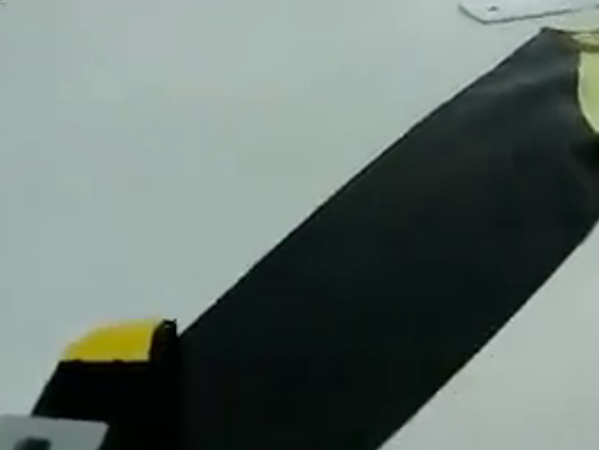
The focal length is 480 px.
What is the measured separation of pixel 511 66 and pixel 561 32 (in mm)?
94

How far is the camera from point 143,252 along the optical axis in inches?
9.71

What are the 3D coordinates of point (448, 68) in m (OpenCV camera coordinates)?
(0.118, -0.125, 0.353)

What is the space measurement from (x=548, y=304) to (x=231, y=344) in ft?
0.46

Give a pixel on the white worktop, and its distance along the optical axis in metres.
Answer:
(35,184), 0.299 metres

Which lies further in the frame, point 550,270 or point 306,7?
point 306,7

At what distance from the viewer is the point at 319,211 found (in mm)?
253

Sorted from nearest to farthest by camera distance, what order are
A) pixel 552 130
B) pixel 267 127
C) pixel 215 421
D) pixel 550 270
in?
pixel 215 421, pixel 550 270, pixel 552 130, pixel 267 127

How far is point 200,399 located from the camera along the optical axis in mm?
183

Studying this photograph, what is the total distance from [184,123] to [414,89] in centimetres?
17.2

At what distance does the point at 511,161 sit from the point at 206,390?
0.673 ft

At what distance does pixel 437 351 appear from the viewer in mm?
183

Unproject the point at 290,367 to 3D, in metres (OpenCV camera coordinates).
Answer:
(-0.006, 0.058, 0.189)

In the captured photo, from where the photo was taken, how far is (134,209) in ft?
0.89

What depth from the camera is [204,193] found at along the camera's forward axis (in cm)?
27.6

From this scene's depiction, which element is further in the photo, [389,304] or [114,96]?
[114,96]

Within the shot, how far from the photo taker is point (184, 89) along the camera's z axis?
0.37 m

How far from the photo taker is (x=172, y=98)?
0.36 meters

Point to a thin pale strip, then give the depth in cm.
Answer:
(543,7), 43.9 cm
